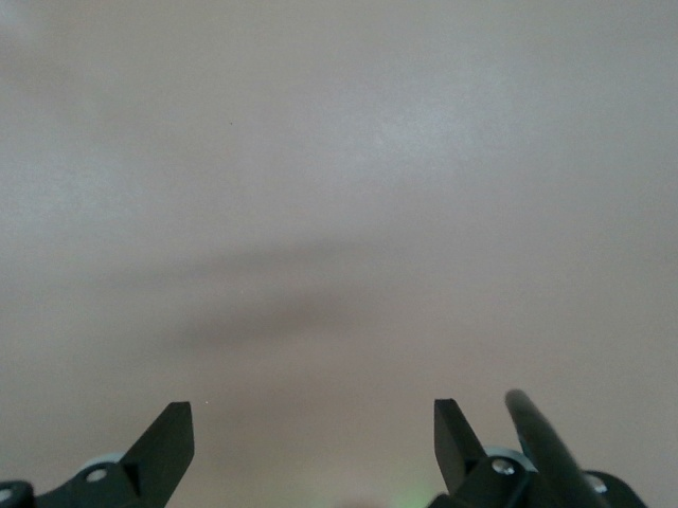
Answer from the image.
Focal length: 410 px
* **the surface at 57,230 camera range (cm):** 63.1
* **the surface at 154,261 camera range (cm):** 63.6
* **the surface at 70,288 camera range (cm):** 64.5
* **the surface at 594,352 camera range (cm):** 64.4
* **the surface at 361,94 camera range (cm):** 58.9
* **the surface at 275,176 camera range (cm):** 61.2
